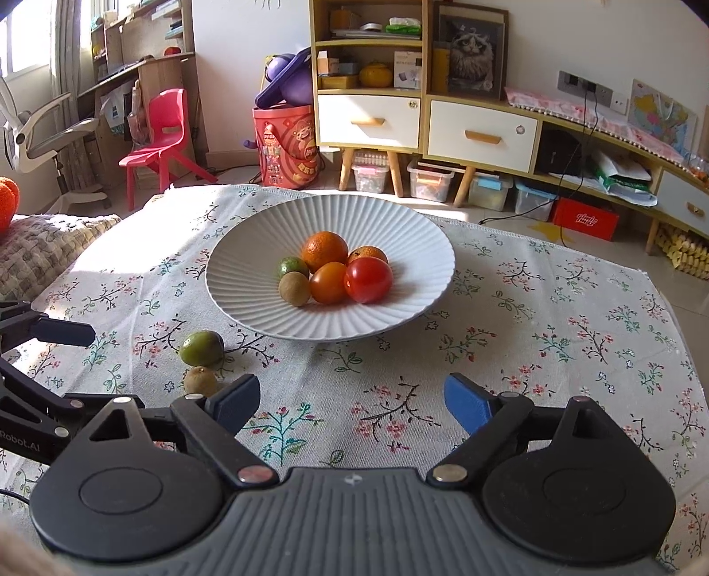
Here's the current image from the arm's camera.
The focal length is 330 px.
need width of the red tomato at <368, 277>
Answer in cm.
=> 3.6 cm
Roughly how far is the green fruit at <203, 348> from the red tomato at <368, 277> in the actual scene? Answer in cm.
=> 13.1 cm
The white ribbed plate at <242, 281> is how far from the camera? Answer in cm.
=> 26.9 cm
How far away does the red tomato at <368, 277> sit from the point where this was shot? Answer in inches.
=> 9.4 in
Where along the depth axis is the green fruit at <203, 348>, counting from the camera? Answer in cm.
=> 21.9 cm
